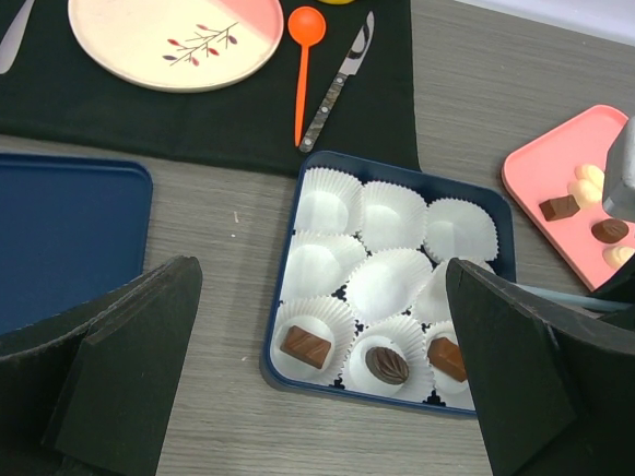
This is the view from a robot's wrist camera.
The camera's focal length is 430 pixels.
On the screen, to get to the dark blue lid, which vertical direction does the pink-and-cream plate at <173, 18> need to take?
Down
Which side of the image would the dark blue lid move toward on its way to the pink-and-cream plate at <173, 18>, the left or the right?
Right
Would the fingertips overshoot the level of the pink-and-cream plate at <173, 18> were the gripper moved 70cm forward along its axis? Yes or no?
Yes
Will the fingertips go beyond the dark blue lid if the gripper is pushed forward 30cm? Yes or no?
Yes
